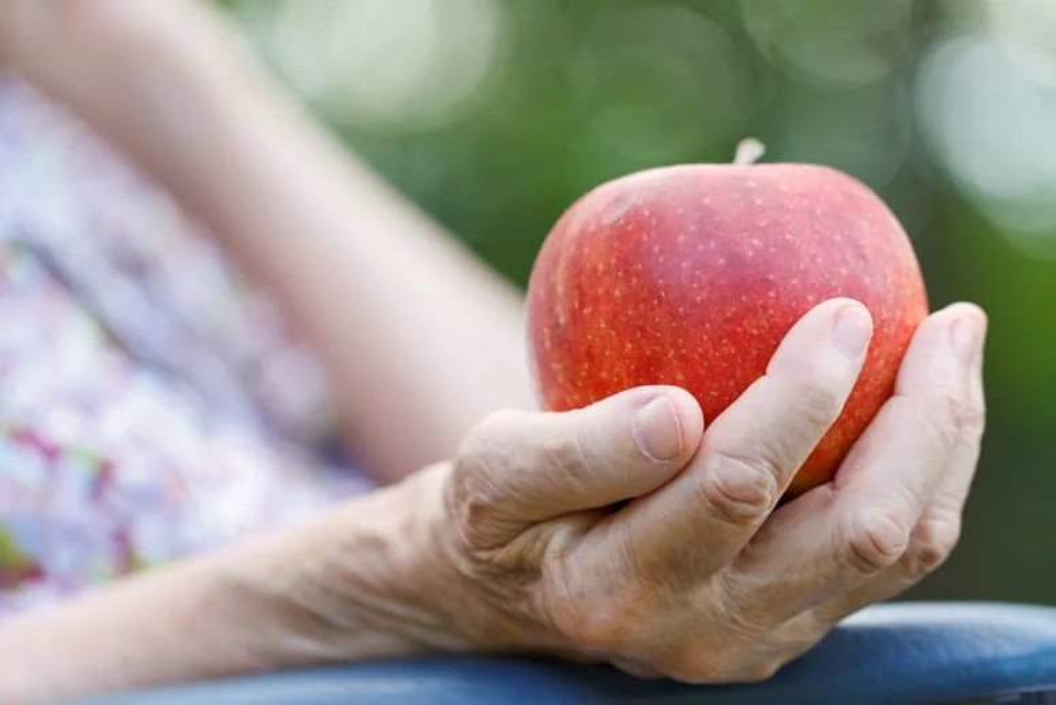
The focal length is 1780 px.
**Question:** In this image, is the apple near <717, 286> narrower than 2 inches? True or false?
**Answer:** false

**Question:** distance camera the apple near <717, 286>
Tell me briefly.
**Answer:** Depth: 13.5 inches.

